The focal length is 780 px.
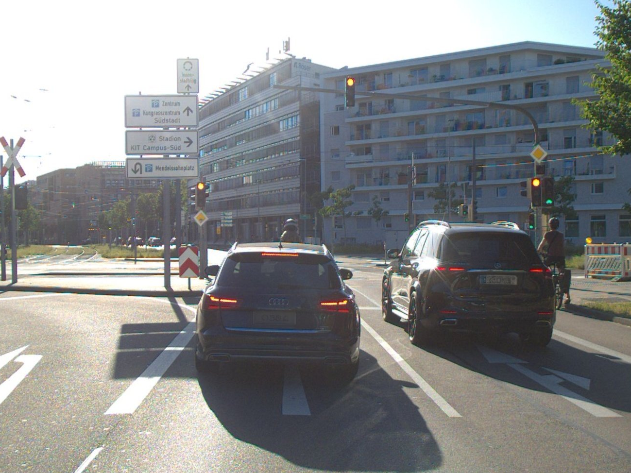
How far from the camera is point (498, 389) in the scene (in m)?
8.21

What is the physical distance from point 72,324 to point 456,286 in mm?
7041

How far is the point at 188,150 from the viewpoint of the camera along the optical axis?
21.2 metres

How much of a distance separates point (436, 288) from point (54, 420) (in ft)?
19.4

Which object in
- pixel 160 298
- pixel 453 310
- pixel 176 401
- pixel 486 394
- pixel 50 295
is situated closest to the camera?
pixel 176 401

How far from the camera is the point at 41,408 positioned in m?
7.07

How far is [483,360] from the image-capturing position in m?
10.1

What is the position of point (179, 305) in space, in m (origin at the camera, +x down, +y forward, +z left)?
(1.42, 16.76, 2.93)

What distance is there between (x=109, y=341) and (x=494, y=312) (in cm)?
559

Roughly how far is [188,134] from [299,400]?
48.3ft

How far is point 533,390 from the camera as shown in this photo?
8.20 m

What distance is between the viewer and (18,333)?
42.9 ft

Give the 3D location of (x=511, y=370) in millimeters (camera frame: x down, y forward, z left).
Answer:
(1528, 9440, -2344)

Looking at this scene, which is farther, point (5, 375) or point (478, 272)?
point (478, 272)

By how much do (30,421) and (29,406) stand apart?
26.1 inches

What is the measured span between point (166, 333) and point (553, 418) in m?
6.88

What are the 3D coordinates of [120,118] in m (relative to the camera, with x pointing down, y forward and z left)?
(-3.02, 20.99, 5.25)

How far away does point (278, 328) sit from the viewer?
805 cm

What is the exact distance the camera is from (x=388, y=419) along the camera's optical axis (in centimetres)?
678

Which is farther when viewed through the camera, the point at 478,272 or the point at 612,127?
the point at 612,127

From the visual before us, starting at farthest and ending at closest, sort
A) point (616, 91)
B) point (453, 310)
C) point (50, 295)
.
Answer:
point (50, 295) > point (616, 91) > point (453, 310)

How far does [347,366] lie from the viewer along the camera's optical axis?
856cm

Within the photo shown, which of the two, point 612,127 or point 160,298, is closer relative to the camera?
point 612,127
